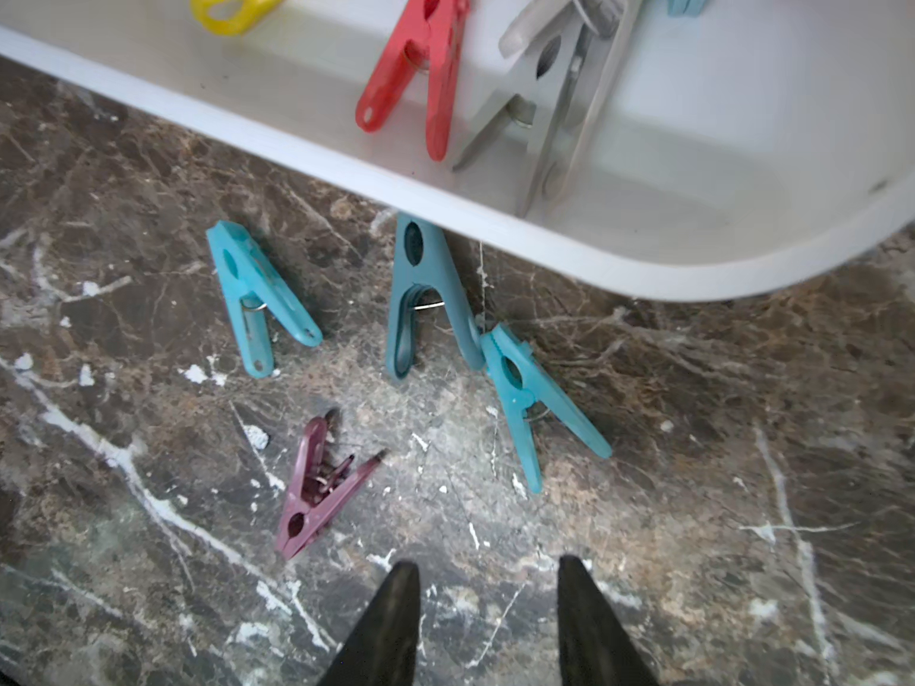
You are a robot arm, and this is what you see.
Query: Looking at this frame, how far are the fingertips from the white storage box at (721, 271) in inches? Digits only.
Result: 3
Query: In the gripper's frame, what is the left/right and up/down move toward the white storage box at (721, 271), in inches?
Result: right: 2, up: 3
